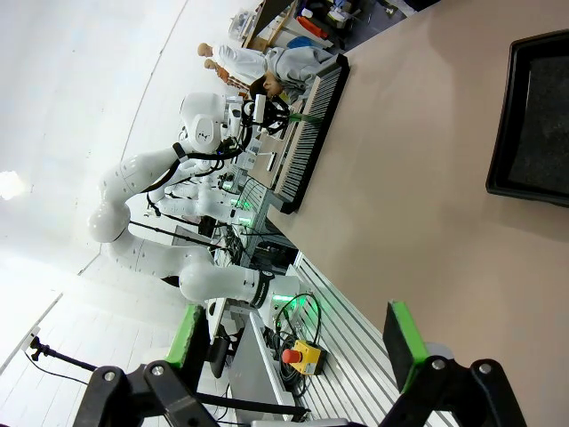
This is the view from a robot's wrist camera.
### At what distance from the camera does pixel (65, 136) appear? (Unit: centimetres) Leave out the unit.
418

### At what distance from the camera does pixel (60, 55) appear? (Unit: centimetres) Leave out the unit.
375

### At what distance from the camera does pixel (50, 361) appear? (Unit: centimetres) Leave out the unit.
223

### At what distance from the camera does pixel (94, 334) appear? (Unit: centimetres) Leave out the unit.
309

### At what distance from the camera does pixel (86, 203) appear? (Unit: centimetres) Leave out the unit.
459

